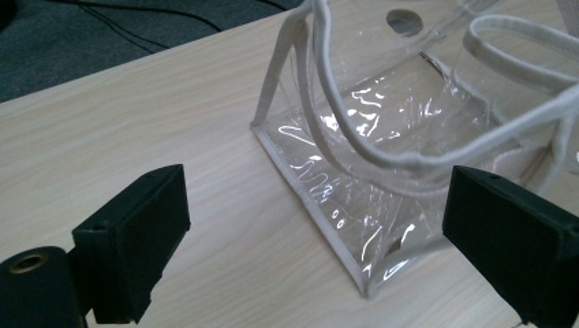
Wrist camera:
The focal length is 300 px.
Depth to point (185,125), please. Answer in mm. Return JSON. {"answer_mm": 313}
Please give distance of point (124,119) from point (403,213). Answer in mm. Return JSON. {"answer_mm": 301}
So how far away from us is point (124,119) in this picture? Answer in mm. Return JSON. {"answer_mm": 312}
Tell me how far into the scene point (403,213) sits, measured from the camera. Answer in mm. Return JSON. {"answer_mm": 284}
Is point (361,12) in excess of 170 mm from the lens? Return JSON. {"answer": true}
